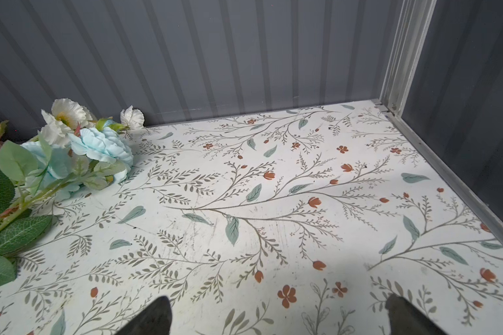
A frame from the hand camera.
fingers to the red flower @ (x=287, y=293) forward along the gripper's pointing direction	7.0 cm
the green leaf @ (x=25, y=230) forward offset from the fingertips along the tool axis	13.8 cm
the green leaf @ (x=25, y=230) lateral side vs the fingertips	Left
